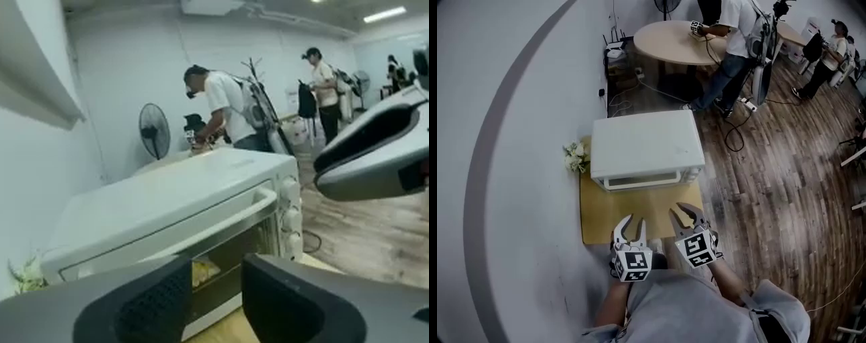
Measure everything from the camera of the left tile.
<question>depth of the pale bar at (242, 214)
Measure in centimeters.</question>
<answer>26.3 cm.</answer>
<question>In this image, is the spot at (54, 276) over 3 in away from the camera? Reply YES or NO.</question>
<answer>YES.</answer>
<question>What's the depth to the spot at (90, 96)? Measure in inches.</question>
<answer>100.6 in.</answer>
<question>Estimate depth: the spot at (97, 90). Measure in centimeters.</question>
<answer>258.5 cm.</answer>
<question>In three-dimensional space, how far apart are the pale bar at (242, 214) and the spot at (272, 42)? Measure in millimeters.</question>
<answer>4628 mm.</answer>
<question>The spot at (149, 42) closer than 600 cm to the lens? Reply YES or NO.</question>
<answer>YES.</answer>
